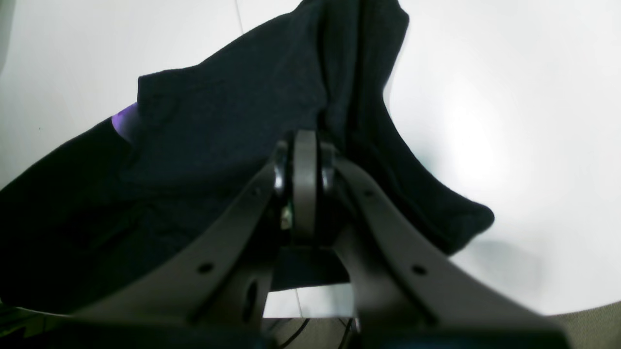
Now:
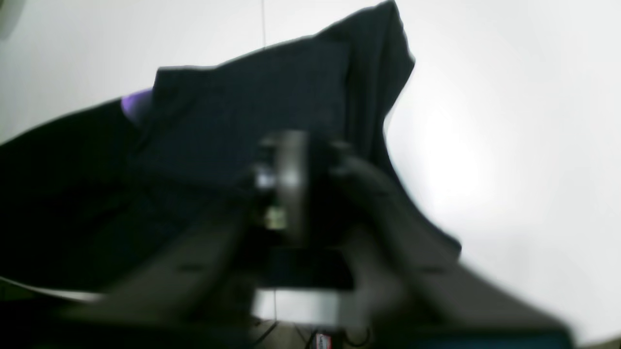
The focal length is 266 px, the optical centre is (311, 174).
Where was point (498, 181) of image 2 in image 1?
[523, 132]
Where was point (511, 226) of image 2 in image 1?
[546, 181]
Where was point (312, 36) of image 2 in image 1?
[290, 13]
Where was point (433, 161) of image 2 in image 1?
[445, 123]
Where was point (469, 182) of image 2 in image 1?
[490, 139]
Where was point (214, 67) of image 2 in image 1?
[194, 66]
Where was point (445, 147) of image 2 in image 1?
[457, 105]
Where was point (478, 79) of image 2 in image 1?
[485, 19]
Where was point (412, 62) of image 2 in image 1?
[405, 17]
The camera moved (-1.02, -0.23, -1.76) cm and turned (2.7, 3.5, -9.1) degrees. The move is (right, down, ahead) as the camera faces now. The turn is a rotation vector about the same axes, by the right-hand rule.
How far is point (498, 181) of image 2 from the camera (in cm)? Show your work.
Match in image 1: (523, 132)
Lens distortion: small
Corrected for the turn = (523, 132) rotated by (-2.7, -3.5, 9.1) degrees = (500, 177)
Parallax in y = 177 − 181 = -4 px, too small to triangulate
Estimated depth ≈ 19.6 cm
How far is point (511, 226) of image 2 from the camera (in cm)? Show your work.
Match in image 1: (546, 181)
Lens distortion: small
Corrected for the turn = (546, 181) rotated by (-2.7, -3.5, 9.1) degrees = (515, 227)
Parallax in x = 515 − 511 = 4 px, too small to triangulate
Estimated depth ≈ 19.1 cm
